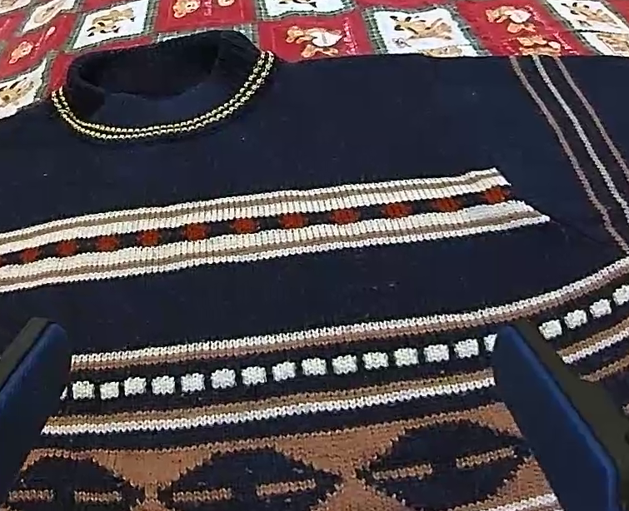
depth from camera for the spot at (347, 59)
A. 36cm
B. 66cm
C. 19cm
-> A. 36cm
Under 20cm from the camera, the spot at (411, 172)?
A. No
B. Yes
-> A. No
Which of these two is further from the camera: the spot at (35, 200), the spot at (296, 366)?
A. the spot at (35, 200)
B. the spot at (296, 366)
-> A. the spot at (35, 200)
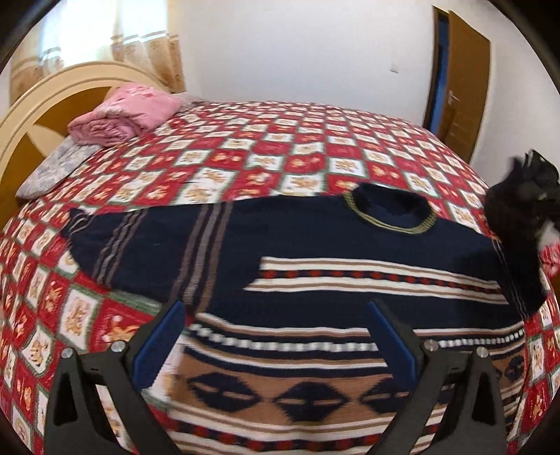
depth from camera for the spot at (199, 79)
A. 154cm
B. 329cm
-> A. 154cm
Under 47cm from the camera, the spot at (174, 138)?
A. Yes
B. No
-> B. No
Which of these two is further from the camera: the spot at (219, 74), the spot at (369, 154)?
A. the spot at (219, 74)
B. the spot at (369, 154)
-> A. the spot at (219, 74)
